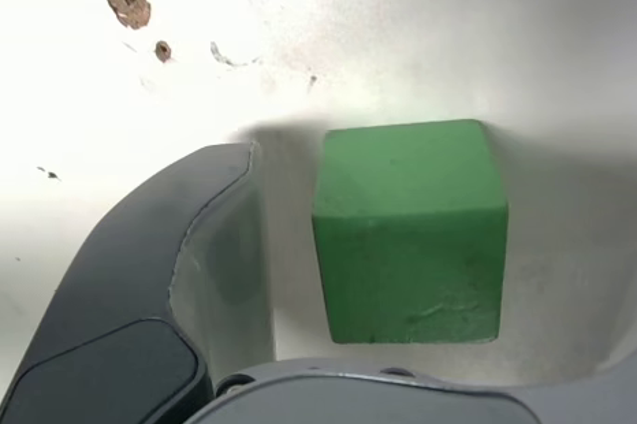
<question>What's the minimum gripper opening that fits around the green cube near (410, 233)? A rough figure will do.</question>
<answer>The true width of the green cube near (410, 233) is 4 cm.</answer>
